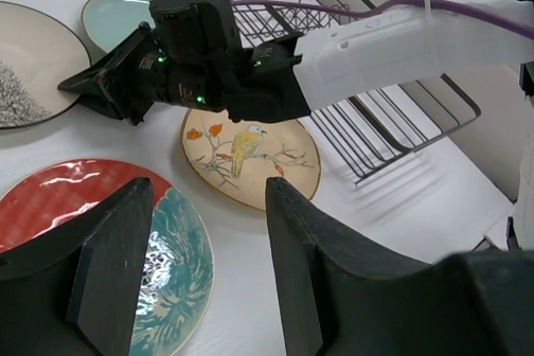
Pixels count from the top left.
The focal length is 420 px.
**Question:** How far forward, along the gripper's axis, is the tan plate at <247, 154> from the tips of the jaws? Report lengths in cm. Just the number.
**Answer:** 24.5

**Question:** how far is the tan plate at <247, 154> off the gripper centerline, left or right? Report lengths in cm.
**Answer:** right: 3.8

